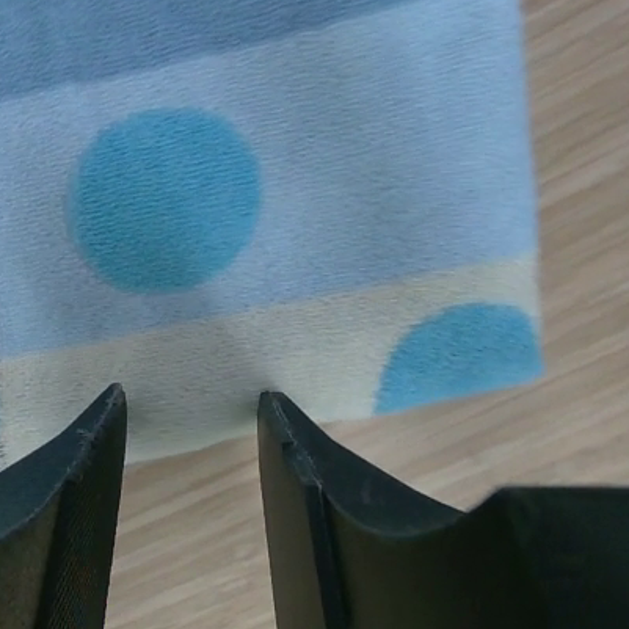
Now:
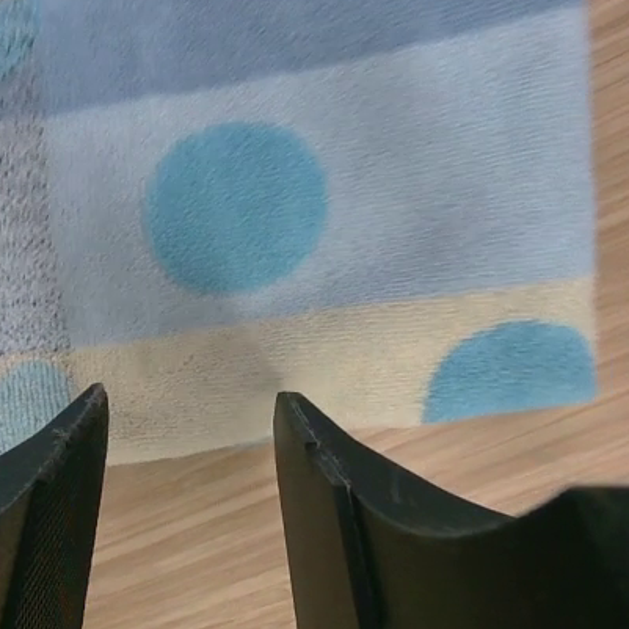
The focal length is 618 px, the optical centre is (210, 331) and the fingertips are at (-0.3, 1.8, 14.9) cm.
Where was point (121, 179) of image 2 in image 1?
[41, 175]
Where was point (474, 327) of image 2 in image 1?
[422, 311]
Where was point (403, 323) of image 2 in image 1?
[348, 314]
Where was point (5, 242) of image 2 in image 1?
out of view
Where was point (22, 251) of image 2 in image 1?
out of view
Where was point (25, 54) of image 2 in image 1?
out of view
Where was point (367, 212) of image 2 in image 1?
[304, 198]
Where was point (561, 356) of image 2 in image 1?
[509, 336]
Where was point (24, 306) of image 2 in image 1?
out of view
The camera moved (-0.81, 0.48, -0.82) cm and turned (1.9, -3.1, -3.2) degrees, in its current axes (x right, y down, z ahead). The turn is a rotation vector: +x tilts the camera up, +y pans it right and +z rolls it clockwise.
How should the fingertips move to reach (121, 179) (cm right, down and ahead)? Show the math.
Same point in image 1: (41, 175)
Lens distortion: small
Corrected for the turn = (41, 175) rotated by (-1.9, 3.1, 3.2) degrees = (86, 190)
Disparity in x = 86 - 121 = -35 px
Pixels from centre = 86 - 210 = -124 px
Depth = (focal length * move right - pixels from centre * move ahead) / disparity = (618 * (-0.81) - (-124) * (-0.82)) / (-35) = (-500.58 - 101.68) / (-35) = -602.26 / (-35) = 17.2 cm
Right of the camera = (x - centre x) * depth / focal length = (121 - 210) * 17.2 / 618 = -2.5 cm
Down from the camera = (y - centre y) * depth / focal length = (179 - 331) * 17.2 / 618 = -4.2 cm
From the fingertips = (right, down, depth) - fingertips = (-2.5, -4.2, 17.2) - (-0.3, 1.8, 14.9) = (-2.2, -6.0, 2.3) cm
Would the fingertips close on that exact spot? no
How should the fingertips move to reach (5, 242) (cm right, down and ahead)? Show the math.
Same point in image 1: out of view, so can't triangulate
Depth by eye ≈ 17.5 cm
Right of the camera = (x - centre x) * depth / focal length = (5 - 210) * 17.5 / 618 = -5.8 cm
Down from the camera = (y - centre y) * depth / focal length = (242 - 331) * 17.5 / 618 = -2.5 cm
From the fingertips = (right, down, depth) - fingertips = (-5.8, -2.5, 17.5) - (-0.3, 1.8, 14.9) = (-5.5, -4.3, 2.6) cm
Would the fingertips close on that exact spot? no
